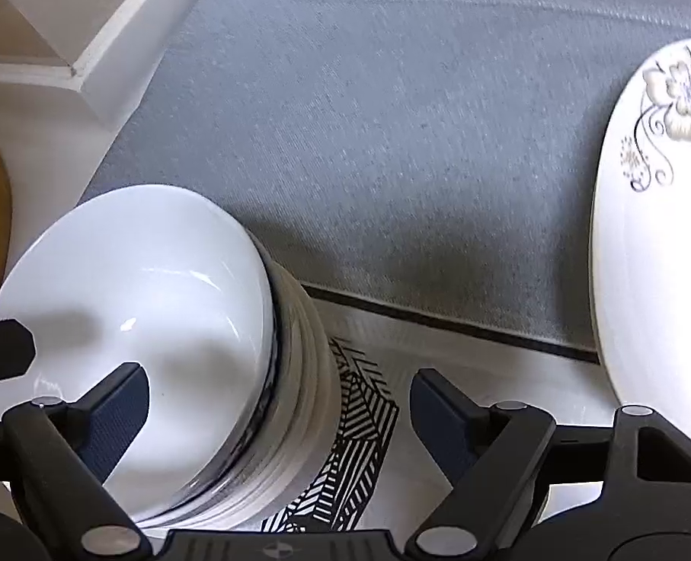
1. Pick the nearer of the point at (238,19) and the point at (428,234).
Options: the point at (428,234) | the point at (238,19)
the point at (428,234)
2. How far away from the viewer does the point at (277,148) sit?
Options: 307 mm | 181 mm
307 mm
3. The point at (168,321): less than 300 mm from camera?
Options: No | Yes
Yes
4. Estimate the camera's range to the point at (90,361).
Options: 84 mm | 173 mm | 357 mm | 40 mm
173 mm
5. What distance is the point at (69,355) from the camera at?
Options: 559 mm | 174 mm | 97 mm | 312 mm
174 mm
6. Work out how far the point at (168,321) is from the point at (428,234).
Options: 137 mm | 67 mm
137 mm
